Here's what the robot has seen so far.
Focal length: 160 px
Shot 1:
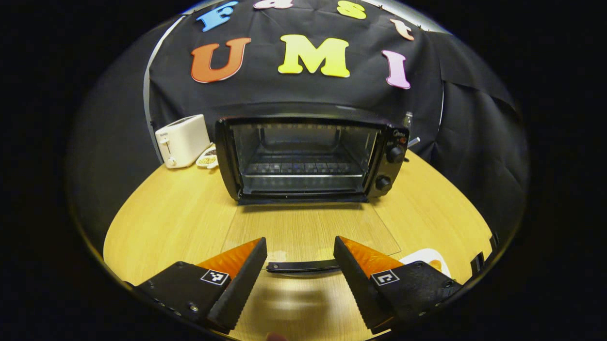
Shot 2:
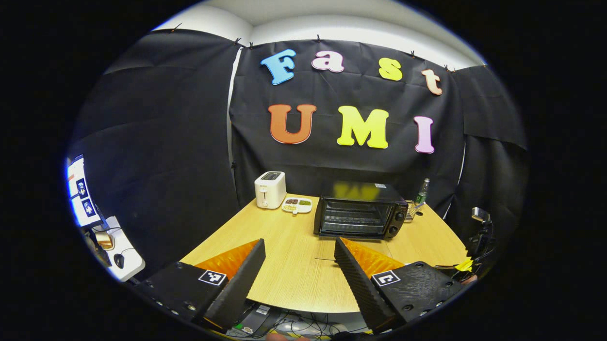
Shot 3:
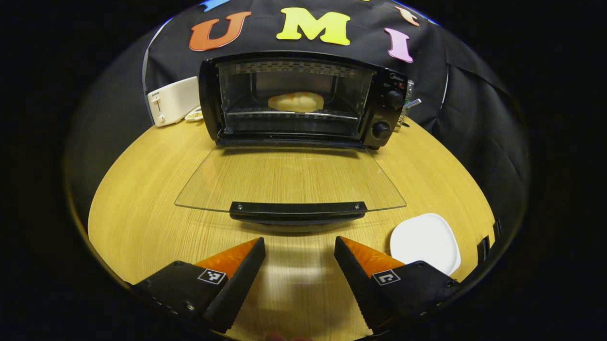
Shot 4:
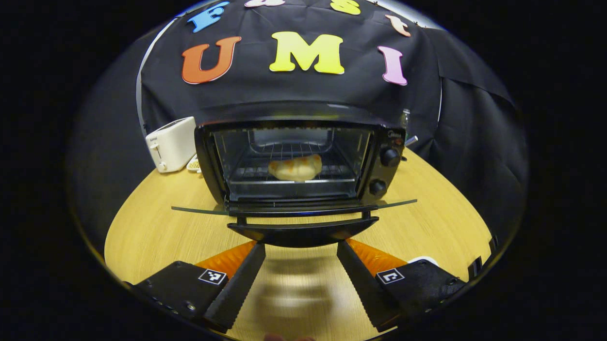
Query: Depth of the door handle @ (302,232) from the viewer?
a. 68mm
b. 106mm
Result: b
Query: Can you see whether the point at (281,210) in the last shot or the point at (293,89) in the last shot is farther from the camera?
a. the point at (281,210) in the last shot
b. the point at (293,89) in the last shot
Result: b
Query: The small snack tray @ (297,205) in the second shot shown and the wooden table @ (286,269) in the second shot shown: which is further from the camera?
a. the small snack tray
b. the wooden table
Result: a
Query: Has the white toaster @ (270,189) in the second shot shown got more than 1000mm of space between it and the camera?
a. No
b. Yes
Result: a
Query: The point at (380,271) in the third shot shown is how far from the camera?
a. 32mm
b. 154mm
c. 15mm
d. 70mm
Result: d
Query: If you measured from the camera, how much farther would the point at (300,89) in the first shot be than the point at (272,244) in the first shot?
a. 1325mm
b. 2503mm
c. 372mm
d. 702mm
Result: c
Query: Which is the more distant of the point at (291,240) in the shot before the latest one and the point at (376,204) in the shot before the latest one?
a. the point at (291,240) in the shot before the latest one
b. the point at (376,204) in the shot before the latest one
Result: b
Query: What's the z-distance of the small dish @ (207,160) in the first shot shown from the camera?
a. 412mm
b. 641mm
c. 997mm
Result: a
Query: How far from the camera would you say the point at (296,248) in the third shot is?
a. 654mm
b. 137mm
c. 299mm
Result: b
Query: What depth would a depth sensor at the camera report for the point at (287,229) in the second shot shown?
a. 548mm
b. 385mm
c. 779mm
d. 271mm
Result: a
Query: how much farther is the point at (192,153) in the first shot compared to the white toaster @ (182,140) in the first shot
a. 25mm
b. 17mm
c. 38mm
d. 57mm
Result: d
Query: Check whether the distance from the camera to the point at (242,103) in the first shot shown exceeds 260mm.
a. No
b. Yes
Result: b
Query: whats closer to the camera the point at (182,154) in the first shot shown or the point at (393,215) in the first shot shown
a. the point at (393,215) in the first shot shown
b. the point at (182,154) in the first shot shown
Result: a
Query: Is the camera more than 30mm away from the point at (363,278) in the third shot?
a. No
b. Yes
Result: b
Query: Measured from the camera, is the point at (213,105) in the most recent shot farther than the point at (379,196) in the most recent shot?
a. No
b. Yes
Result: b
